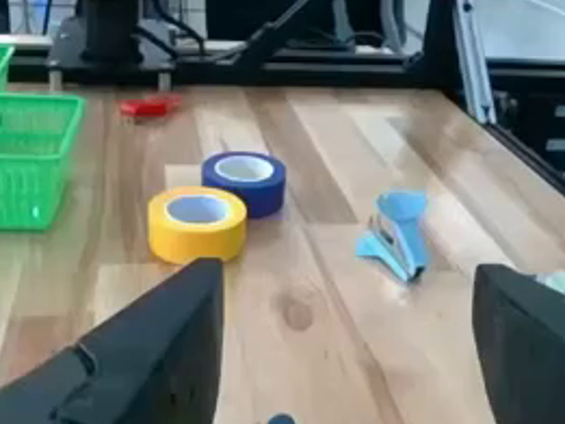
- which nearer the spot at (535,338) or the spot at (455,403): The spot at (535,338).
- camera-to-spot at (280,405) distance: 337 mm.
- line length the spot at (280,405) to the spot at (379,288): 121 mm.
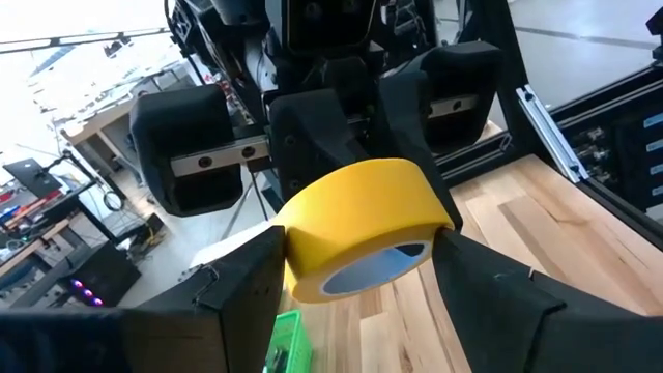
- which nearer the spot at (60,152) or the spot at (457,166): The spot at (457,166).
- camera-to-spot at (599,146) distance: 589 mm.
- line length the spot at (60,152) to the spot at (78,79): 826 mm.
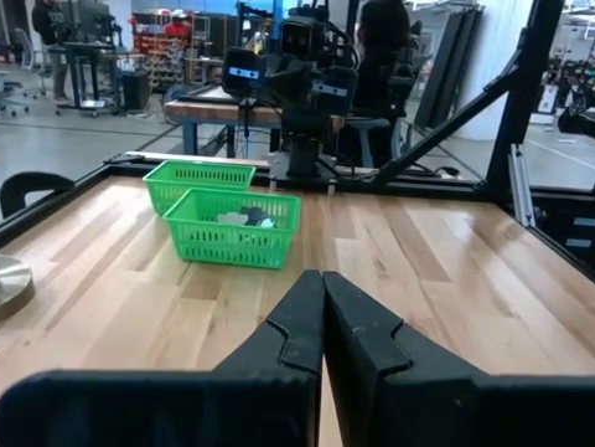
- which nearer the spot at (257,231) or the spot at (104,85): The spot at (257,231).
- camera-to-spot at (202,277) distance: 449 mm.
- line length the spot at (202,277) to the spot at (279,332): 394 mm.
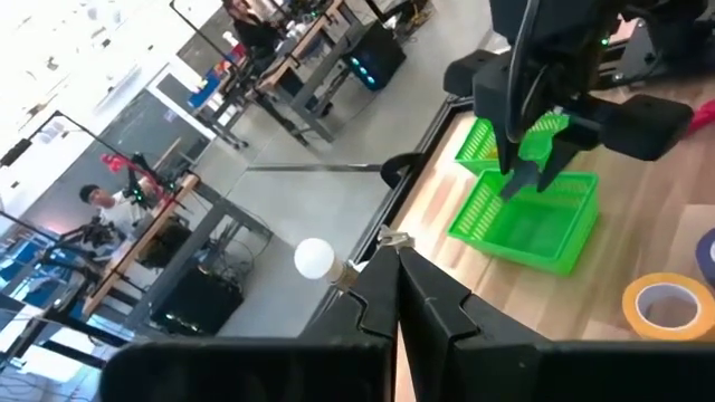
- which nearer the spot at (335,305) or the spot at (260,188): The spot at (335,305).
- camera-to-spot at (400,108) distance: 3197 mm.
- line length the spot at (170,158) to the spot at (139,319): 1738 mm.
